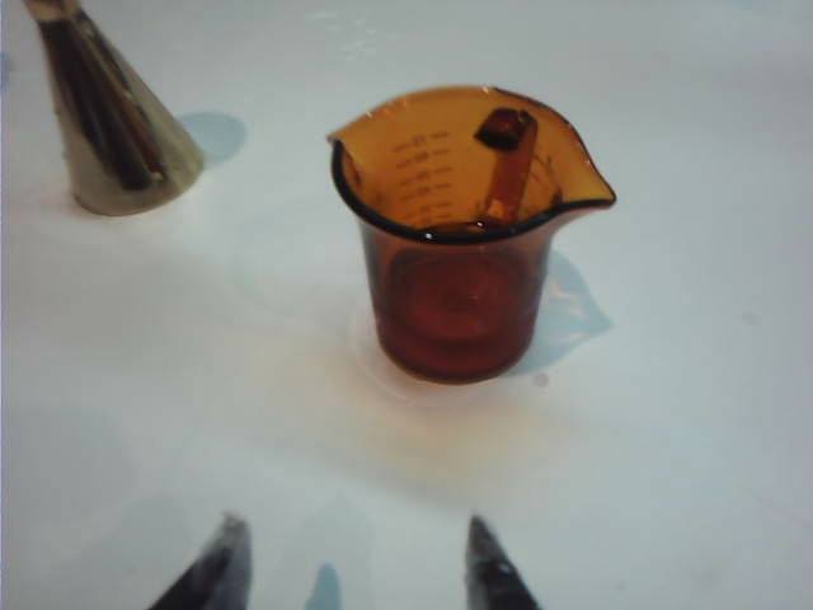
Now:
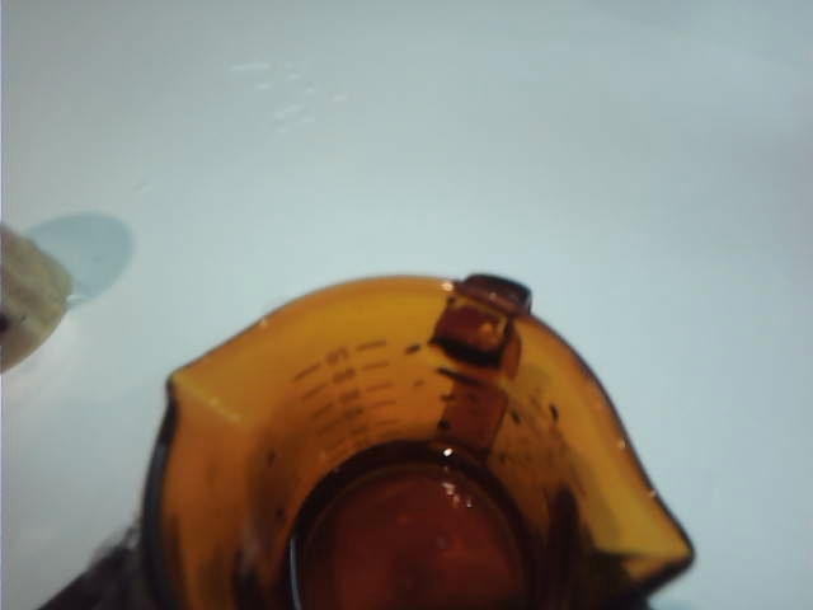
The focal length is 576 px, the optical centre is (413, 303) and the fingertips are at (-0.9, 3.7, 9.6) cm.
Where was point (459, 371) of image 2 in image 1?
[493, 157]
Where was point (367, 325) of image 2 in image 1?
[438, 119]
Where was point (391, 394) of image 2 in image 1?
[448, 178]
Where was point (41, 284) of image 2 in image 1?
[185, 150]
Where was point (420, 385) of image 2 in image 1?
[467, 170]
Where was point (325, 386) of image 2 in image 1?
[410, 162]
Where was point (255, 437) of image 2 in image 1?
[368, 180]
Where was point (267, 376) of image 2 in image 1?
[377, 142]
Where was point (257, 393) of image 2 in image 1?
[371, 151]
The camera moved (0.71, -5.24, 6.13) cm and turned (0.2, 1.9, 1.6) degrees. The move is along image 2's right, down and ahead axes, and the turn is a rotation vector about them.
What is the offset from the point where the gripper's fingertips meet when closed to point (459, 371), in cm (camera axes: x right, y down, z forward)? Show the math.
Match in image 1: (493, 157)
Lens distortion: small
Corrected for the turn = (493, 157) rotated by (-0.2, -1.9, -1.6) degrees = (470, 158)
Parallax in y = 158 − 371 = -213 px
Pixels from centre = 158 − 303 = -145 px
Depth = (focal length × move down − pixels from centre × move ahead) ÷ parallax = (576 × (-5.24) − (-145) × 6.13) ÷ (-213) = (-3018.24 − (-888.85)) ÷ (-213) = -2129.39 ÷ (-213) = 10.0 cm
Right of the camera = (x − centre x) × depth ÷ focal length = (459 − 413) × 10.0 ÷ 576 = 0.8 cm
Down from the camera = (y − centre y) × depth ÷ focal length = (371 − 303) × 10.0 ÷ 576 = 1.2 cm
Offset = (right, down, depth) − fingertips = (0.8, 1.2, 10.0) − (-0.9, 3.7, 9.6) = (1.7, -2.5, 0.4) cm
Between the fingers? no
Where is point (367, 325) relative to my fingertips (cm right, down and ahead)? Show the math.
Match in image 1: (438, 119)
Lens distortion: small
Corrected for the turn = (438, 119) rotated by (-0.2, -1.9, -1.6) degrees = (414, 121)
Parallax in y = 121 − 325 = -204 px
Pixels from centre = 121 − 303 = -182 px
Depth = (focal length × move down − pixels from centre × move ahead) ÷ parallax = (576 × (-5.24) − (-182) × 6.13) ÷ (-204) = (-3018.24 − (-1115.66)) ÷ (-204) = -1902.58 ÷ (-204) = 9.3 cm
Right of the camera = (x − centre x) × depth ÷ focal length = (367 − 413) × 9.3 ÷ 576 = -0.7 cm
Down from the camera = (y − centre y) × depth ÷ focal length = (325 − 303) × 9.3 ÷ 576 = 0.4 cm
Offset = (right, down, depth) − fingertips = (-0.7, 0.4, 9.3) − (-0.9, 3.7, 9.6) = (0.2, -3.3, -0.3) cm
Between the fingers? no
